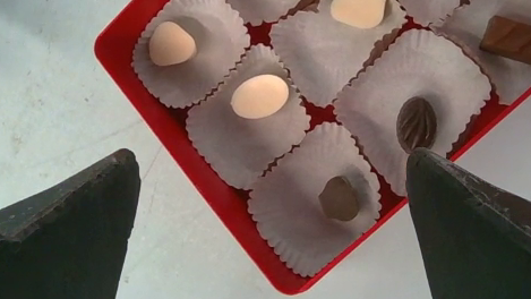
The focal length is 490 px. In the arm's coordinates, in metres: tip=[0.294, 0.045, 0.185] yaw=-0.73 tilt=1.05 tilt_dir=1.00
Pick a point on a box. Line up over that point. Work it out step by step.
Box: pixel (162, 120)
Spot straight below the gripper: (344, 163)
Offset right in the picture ≈ -0.116 m
Offset up in the picture ≈ 0.029 m
Picture right, in the arm's axes = (cos(yaw), sin(yaw)) = (cos(-0.73), sin(-0.73)) = (0.745, -0.667)
Picture up, in the arm's axes = (-sin(yaw), cos(yaw)) = (0.667, 0.745)
Move = offset right × picture right + offset up × picture up = -0.116 × (0.745, -0.667) + 0.029 × (0.667, 0.745) = (-0.067, 0.099) m
New position = tip + move = (0.294, 0.045) + (-0.067, 0.099) = (0.227, 0.144) m
Length of the move = √((-0.067)² + 0.099²) = 0.120 m
Lined up already (within 0.02 m)? 0.120 ≥ 0.02, so no
